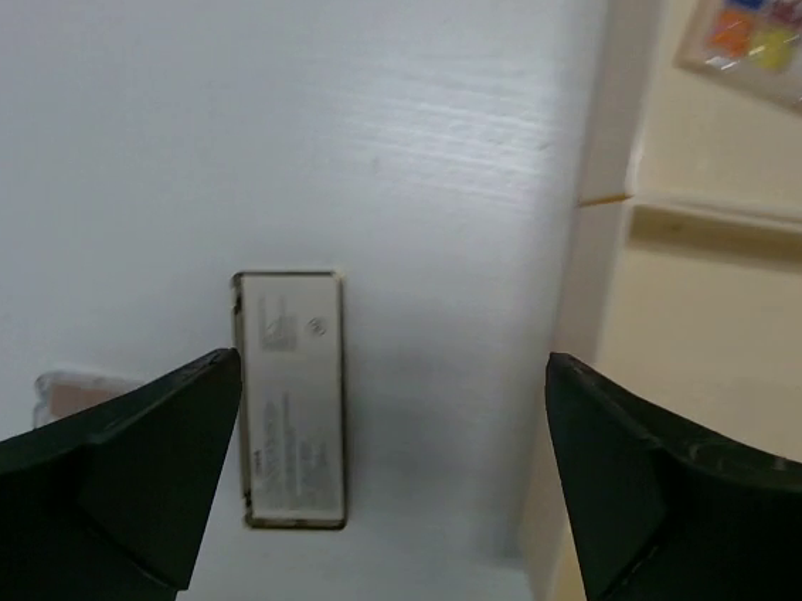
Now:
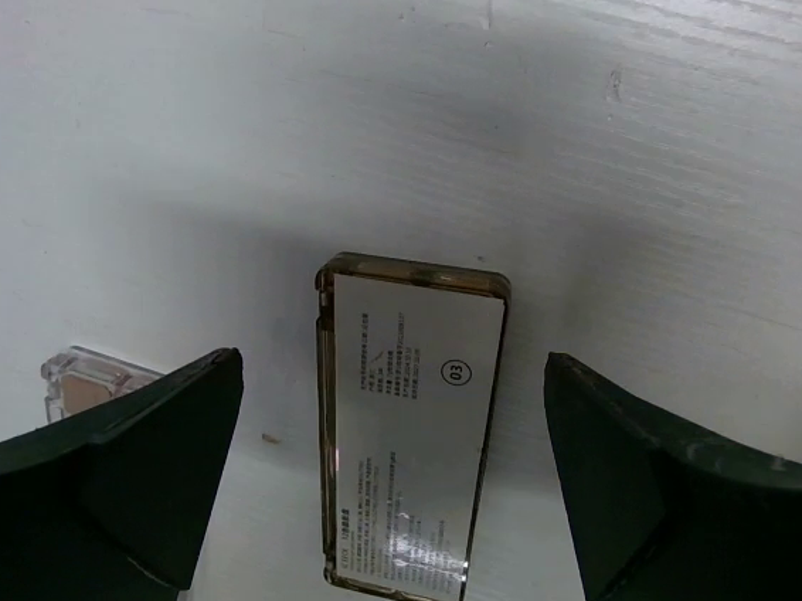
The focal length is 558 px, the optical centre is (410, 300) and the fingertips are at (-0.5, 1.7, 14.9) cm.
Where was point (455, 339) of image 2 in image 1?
[313, 304]
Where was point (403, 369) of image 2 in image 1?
[286, 330]
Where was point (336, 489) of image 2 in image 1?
[249, 436]
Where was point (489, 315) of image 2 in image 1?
[330, 287]
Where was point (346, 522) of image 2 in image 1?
[258, 462]
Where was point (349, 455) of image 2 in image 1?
[257, 404]
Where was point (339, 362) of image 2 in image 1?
[247, 334]
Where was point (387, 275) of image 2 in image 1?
[273, 272]
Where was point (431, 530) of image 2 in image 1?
[317, 454]
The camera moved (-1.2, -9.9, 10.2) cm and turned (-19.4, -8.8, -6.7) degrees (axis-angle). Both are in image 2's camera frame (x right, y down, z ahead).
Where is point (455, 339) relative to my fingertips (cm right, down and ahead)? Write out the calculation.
Match in image 1: (313, 304)
Lens distortion: small
Corrected for the turn = (313, 304) rotated by (19.4, 8.8, 6.7) degrees = (409, 102)
Disparity in y = 102 - 339 = -237 px
Pixels from centre = 102 - 300 = -198 px
Depth = (focal length · move down - pixels from centre · move ahead) / disparity = (558 · (-9.9) - (-198) · 10.2) / (-237) = (-5524.2 - (-2019.6)) / (-237) = -3504.6 / (-237) = 14.8 cm
Right of the camera = (x - centre x) · depth / focal length = (455 - 410) · 14.8 / 558 = 1.2 cm
Down from the camera = (y - centre y) · depth / focal length = (339 - 300) · 14.8 / 558 = 1.0 cm
Offset = (right, down, depth) - fingertips = (1.2, 1.0, 14.8) - (-0.5, 1.7, 14.9) = (1.7, -0.7, -0.1) cm
Between the fingers? yes
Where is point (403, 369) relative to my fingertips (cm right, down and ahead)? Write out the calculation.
Match in image 1: (286, 330)
Lens distortion: small
Corrected for the turn = (286, 330) rotated by (19.4, 8.8, 6.7) degrees = (379, 128)
Disparity in y = 128 - 369 = -241 px
Pixels from centre = 128 - 300 = -172 px
Depth = (focal length · move down - pixels from centre · move ahead) / disparity = (558 · (-9.9) - (-172) · 10.2) / (-241) = (-5524.2 - (-1754.4)) / (-241) = -3769.8 / (-241) = 15.6 cm
Right of the camera = (x - centre x) · depth / focal length = (403 - 410) · 15.6 / 558 = -0.2 cm
Down from the camera = (y - centre y) · depth / focal length = (369 - 300) · 15.6 / 558 = 1.9 cm
Offset = (right, down, depth) - fingertips = (-0.2, 1.9, 15.6) - (-0.5, 1.7, 14.9) = (0.3, 0.2, 0.7) cm
Between the fingers? yes
